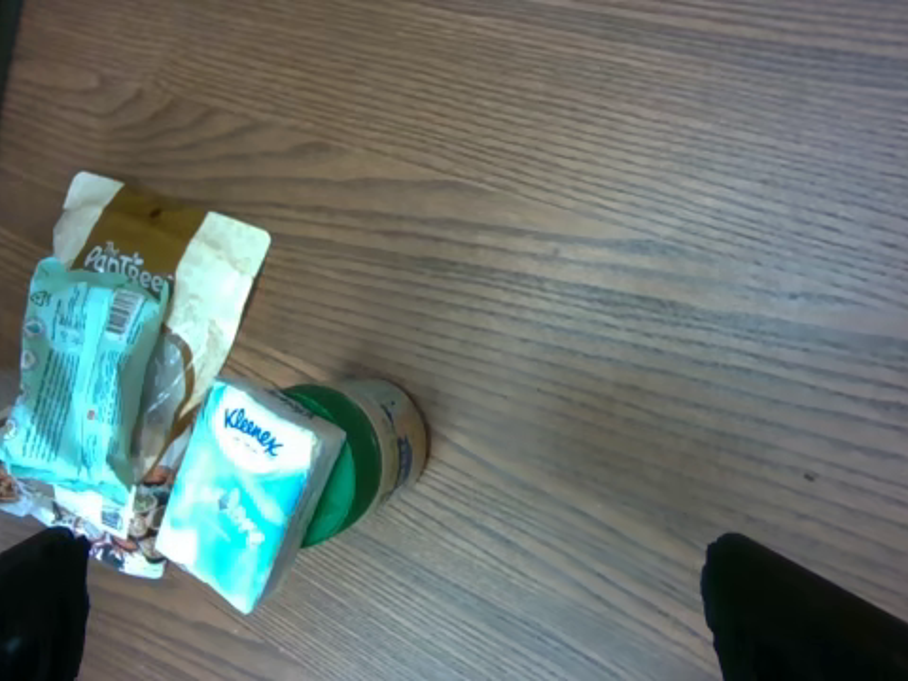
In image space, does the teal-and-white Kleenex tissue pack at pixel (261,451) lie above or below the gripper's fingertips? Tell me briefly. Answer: The teal-and-white Kleenex tissue pack at pixel (261,451) appears above the gripper's fingertips in the image.
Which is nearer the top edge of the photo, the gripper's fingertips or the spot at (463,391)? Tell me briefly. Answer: The spot at (463,391) is closer to the top edge than the gripper's fingertips.
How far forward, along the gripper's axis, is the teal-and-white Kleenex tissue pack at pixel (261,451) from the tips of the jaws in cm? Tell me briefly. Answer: About 11.3 cm along the axis.
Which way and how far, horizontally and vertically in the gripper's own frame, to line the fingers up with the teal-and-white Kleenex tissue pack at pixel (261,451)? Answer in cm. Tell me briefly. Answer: The gripper should go 5.5 cm left and 5.9 cm down.
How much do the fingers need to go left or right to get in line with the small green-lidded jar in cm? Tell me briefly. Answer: My estimate is 2.0 cm left.
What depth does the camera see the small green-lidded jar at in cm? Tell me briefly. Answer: Around 27.1 cm.
